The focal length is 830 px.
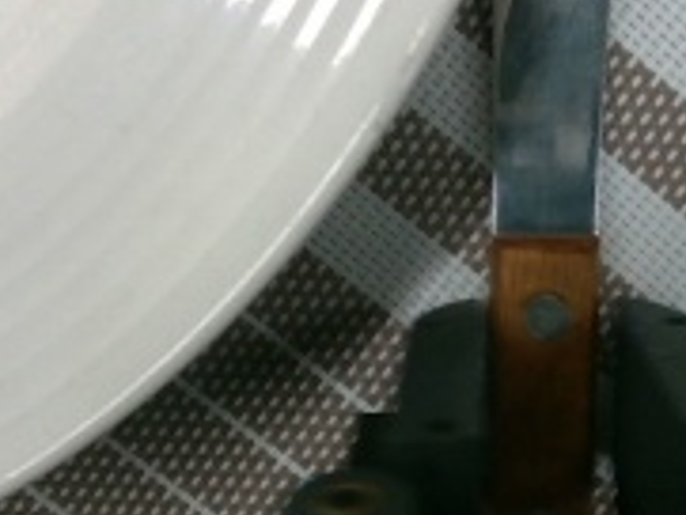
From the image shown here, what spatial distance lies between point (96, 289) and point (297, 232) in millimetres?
24

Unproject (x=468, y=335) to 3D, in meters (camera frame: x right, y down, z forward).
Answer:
(0.013, 0.008, 0.086)

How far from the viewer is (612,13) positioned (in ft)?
0.32

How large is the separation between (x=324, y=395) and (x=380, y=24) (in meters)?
0.05

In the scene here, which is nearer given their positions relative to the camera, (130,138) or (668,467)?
(668,467)

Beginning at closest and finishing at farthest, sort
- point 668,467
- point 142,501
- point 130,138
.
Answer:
1. point 668,467
2. point 130,138
3. point 142,501

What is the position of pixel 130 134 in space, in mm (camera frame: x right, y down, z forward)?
(-22, -13, 95)

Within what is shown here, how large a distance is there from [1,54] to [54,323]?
0.122ft

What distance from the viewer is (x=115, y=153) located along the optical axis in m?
0.10

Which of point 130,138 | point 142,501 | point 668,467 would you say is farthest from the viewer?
point 142,501

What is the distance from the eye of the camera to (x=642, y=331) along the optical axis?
3.29 inches

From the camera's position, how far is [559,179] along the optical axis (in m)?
0.09

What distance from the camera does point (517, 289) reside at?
0.09 metres

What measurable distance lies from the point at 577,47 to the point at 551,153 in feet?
0.04

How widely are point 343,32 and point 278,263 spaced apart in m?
0.02

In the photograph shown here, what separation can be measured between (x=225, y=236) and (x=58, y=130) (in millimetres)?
27

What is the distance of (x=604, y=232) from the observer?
9.9cm

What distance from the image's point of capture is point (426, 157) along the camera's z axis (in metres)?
0.11

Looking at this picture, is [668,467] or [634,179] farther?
[634,179]

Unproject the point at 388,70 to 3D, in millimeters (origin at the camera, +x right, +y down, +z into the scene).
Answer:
(5, -18, 79)

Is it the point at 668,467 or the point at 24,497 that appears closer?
the point at 668,467

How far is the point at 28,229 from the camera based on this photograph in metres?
0.10

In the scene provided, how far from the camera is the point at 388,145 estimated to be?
0.11 meters
